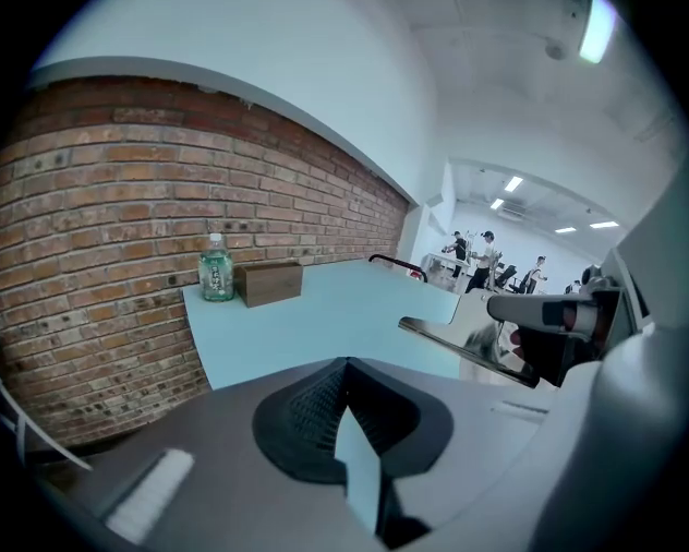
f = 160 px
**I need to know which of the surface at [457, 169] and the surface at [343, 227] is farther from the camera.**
the surface at [457, 169]

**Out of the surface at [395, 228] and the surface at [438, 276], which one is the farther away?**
the surface at [438, 276]

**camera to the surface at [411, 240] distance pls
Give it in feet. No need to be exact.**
6 ft

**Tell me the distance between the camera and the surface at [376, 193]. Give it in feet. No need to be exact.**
4 ft

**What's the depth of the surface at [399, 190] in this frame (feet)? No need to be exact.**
4 ft

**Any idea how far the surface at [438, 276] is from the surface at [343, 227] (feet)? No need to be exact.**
16 ft

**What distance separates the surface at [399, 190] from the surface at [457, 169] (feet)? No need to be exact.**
13 ft

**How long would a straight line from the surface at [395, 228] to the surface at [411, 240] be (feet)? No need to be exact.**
1 ft

